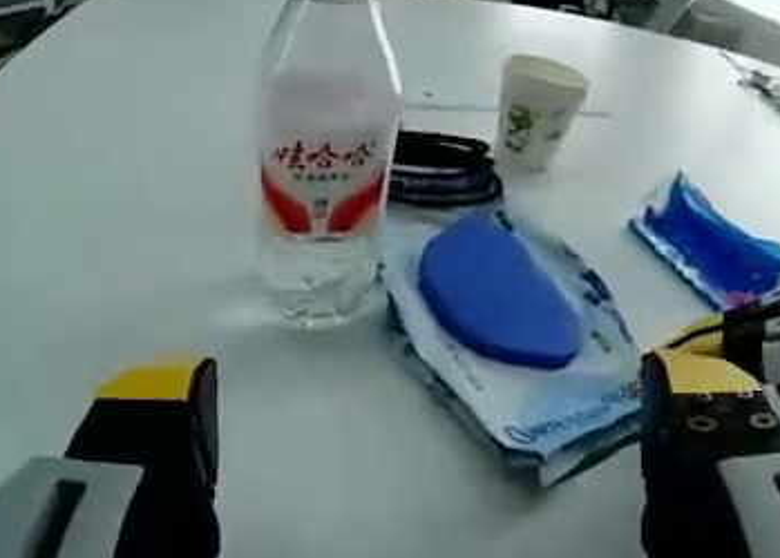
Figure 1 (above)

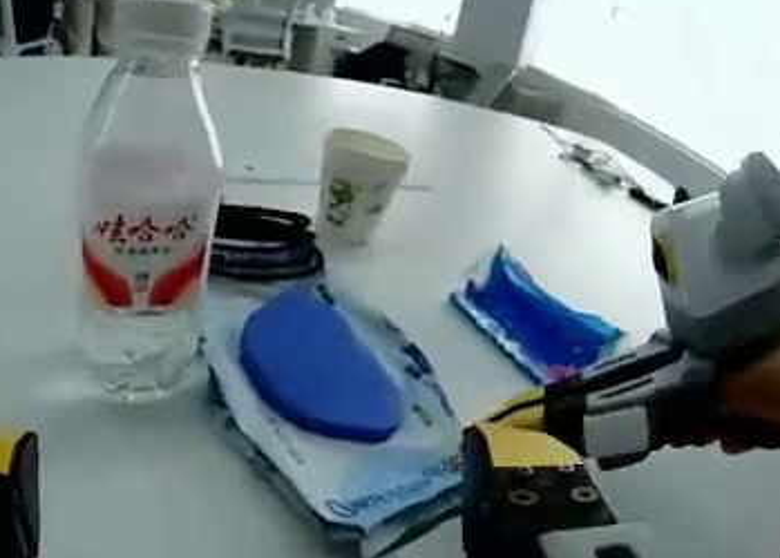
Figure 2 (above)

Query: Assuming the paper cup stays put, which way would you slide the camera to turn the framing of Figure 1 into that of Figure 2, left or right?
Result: Right
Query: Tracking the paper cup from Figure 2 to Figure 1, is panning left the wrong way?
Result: Yes
